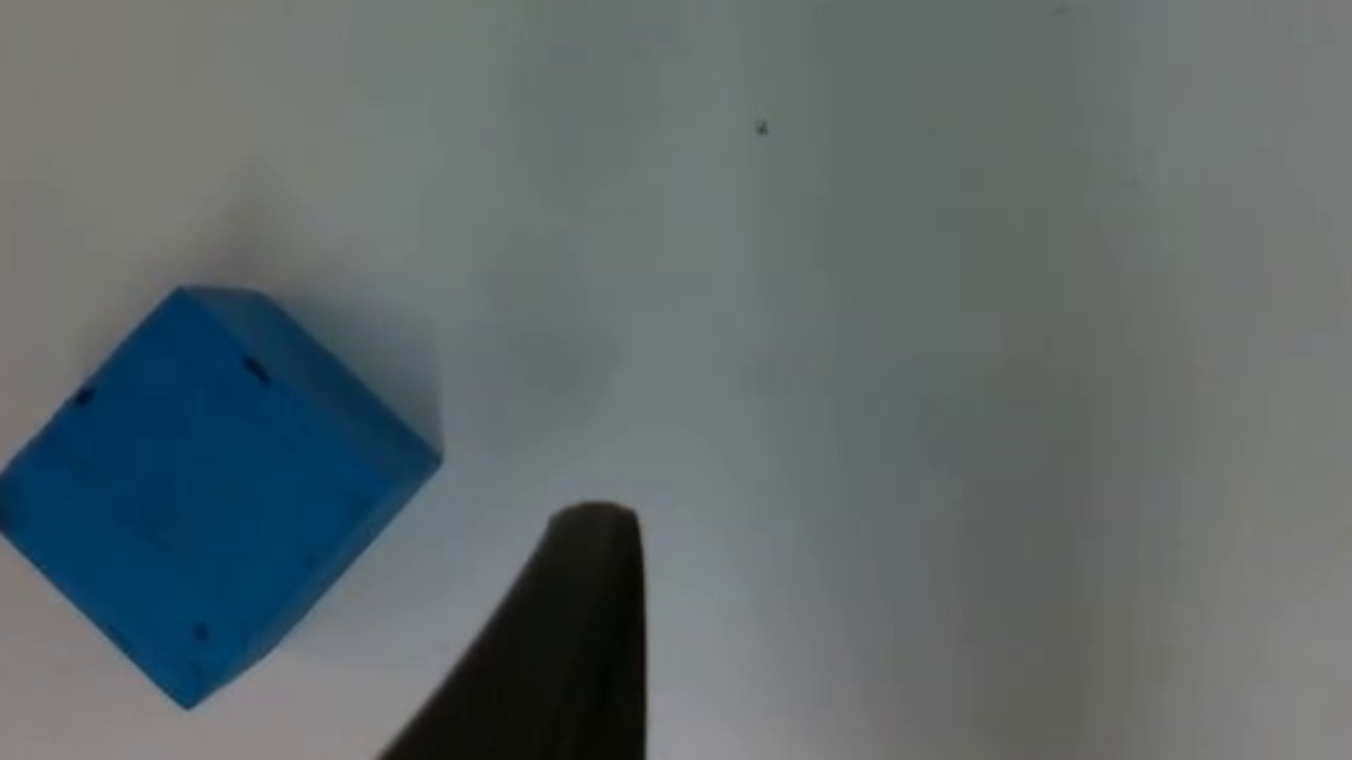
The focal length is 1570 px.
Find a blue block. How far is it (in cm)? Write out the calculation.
Pixel: (210, 482)
Edges: (86, 614), (330, 354)
Span in the image = √((330 − 86)² + (614 − 354)²) = 357 px
Physical span ≈ 6.2 cm
Depth = focal length × physical span ÷ span in the image = 1570 × 6.2 ÷ 357 = 27.3 cm
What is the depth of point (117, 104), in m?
0.315
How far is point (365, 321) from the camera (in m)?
0.309
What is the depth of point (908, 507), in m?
0.303
